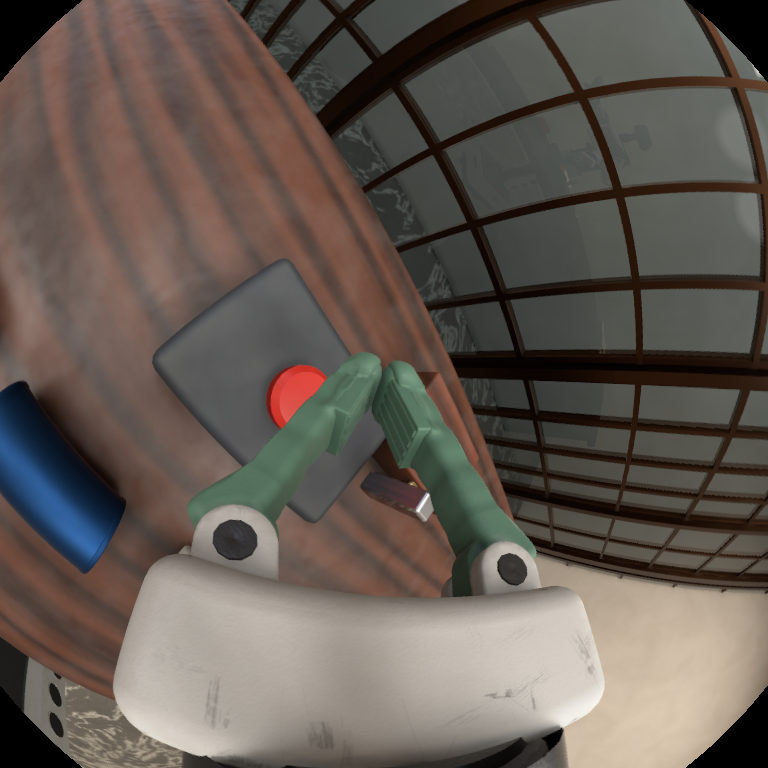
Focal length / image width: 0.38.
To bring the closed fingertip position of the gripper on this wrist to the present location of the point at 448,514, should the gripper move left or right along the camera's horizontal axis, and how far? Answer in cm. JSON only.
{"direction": "right", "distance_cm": 2.4}

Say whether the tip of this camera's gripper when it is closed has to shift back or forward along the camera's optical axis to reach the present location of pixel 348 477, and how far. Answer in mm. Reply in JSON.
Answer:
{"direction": "forward", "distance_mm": 74}

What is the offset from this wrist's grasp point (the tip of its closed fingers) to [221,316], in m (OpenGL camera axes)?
(-0.088, 0.037, -0.009)

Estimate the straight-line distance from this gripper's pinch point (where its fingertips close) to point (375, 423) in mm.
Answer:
96

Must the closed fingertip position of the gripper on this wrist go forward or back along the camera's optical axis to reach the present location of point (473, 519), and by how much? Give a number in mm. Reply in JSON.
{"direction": "back", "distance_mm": 61}

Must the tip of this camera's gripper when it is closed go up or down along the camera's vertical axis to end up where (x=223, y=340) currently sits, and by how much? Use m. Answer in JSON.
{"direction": "up", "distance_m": 0.024}

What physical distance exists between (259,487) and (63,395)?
18.5cm

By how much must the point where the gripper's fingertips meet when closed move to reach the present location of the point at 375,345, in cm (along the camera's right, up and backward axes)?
(-0.5, 3.7, -15.3)

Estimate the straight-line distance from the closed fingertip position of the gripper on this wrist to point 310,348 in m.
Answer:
0.070

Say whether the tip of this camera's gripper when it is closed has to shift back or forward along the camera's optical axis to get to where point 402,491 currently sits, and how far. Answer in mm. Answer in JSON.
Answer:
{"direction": "forward", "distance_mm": 55}

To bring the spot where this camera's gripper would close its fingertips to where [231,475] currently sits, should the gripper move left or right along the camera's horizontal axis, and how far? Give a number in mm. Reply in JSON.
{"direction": "left", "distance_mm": 33}

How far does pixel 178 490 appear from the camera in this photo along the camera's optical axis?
166 millimetres

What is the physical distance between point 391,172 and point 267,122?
2.430 ft

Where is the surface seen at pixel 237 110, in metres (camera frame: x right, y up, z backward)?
(-0.134, 0.251, -0.162)

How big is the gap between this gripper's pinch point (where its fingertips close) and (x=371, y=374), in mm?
18

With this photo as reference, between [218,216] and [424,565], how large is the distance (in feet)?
1.549

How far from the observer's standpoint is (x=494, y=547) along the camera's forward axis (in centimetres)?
6.3

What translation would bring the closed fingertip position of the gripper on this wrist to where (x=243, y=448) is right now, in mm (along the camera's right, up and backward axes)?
(-79, -39, -21)

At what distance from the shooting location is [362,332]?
0.910 ft

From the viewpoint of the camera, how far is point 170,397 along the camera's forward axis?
165 mm
